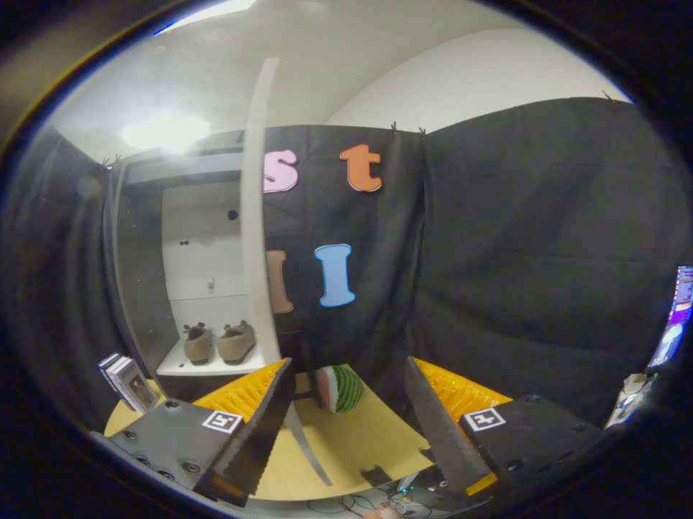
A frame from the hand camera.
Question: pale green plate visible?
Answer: No

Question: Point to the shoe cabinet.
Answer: x=206, y=267

